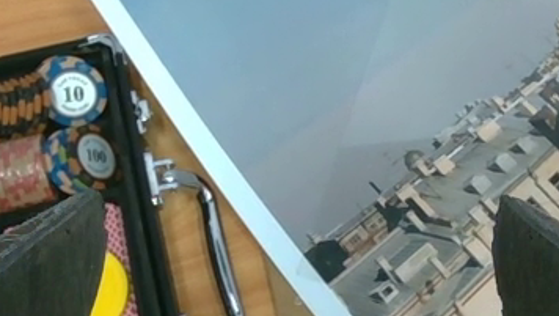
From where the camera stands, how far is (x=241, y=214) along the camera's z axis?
0.406 meters

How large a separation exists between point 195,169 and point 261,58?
8.4 cm

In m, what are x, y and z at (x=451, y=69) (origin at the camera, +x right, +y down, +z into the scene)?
(0.115, -0.059, 0.448)

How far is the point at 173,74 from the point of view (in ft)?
1.390

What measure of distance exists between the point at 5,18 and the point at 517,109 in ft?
1.141

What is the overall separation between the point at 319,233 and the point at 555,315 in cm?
29.3

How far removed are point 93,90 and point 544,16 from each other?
1.010 ft

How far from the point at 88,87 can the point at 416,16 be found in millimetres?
223

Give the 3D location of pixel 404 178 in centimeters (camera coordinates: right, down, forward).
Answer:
(7.7, 1.2, 41.8)

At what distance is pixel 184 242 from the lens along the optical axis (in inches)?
15.92

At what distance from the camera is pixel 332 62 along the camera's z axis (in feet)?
1.467

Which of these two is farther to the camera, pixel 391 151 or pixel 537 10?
pixel 537 10

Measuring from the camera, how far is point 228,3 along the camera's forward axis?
1.487ft

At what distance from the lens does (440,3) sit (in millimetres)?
469

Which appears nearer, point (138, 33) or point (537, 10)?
point (138, 33)

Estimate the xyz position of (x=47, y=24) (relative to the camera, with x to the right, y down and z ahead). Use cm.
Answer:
(-15.6, -9.1, 46.2)

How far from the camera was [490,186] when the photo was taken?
0.416 meters

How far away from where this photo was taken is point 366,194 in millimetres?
414

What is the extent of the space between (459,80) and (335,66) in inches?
3.25

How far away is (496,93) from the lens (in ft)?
1.447
